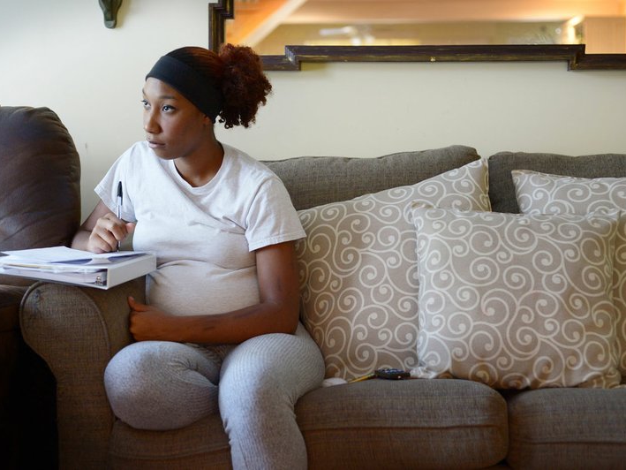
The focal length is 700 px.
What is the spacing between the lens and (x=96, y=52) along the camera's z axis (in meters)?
2.32

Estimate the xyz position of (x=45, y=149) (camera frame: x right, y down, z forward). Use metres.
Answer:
(-0.75, -0.24, 1.95)

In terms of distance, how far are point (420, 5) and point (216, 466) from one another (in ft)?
5.10

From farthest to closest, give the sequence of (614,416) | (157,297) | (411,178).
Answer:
1. (411,178)
2. (157,297)
3. (614,416)

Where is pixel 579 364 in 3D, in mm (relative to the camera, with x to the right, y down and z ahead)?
(584, 283, 1539)

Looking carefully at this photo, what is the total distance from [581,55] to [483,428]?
137 cm

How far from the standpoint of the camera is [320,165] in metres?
2.01

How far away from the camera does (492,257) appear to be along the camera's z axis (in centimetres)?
162

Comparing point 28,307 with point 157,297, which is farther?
point 157,297

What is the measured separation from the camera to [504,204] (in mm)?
1975

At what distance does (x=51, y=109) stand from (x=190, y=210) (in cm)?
90

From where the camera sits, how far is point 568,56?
220 centimetres

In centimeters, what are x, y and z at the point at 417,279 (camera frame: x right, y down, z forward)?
(25, 11, 171)

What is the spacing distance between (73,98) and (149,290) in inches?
39.2

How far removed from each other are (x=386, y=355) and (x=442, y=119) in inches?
36.8

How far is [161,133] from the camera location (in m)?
1.61

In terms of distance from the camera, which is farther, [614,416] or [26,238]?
[26,238]

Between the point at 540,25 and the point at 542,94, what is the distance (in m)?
0.21

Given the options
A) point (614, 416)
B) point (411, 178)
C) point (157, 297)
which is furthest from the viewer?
point (411, 178)

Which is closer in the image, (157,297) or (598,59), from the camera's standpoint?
(157,297)

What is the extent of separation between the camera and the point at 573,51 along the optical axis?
220 centimetres

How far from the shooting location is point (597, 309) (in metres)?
1.59

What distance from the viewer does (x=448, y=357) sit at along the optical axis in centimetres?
155
